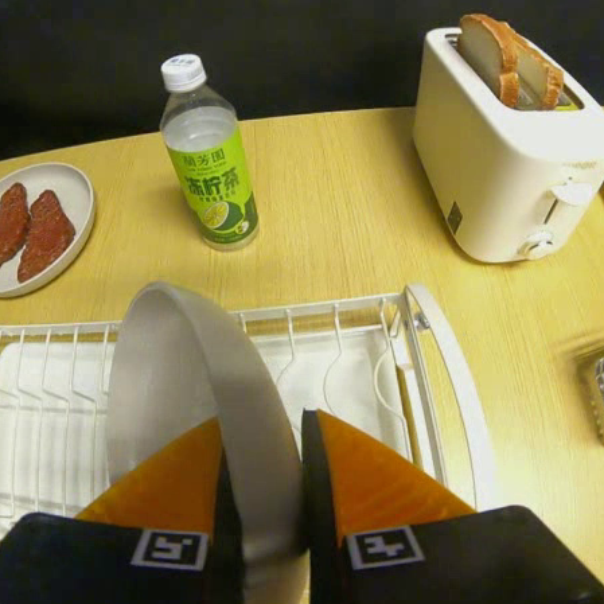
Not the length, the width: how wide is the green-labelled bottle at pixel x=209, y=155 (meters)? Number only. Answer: 0.057
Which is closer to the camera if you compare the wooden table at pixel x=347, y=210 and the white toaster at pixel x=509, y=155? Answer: white toaster
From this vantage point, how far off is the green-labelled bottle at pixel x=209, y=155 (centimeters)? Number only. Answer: 32.4
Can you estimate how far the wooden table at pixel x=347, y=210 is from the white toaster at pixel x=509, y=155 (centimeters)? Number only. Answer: 20.1
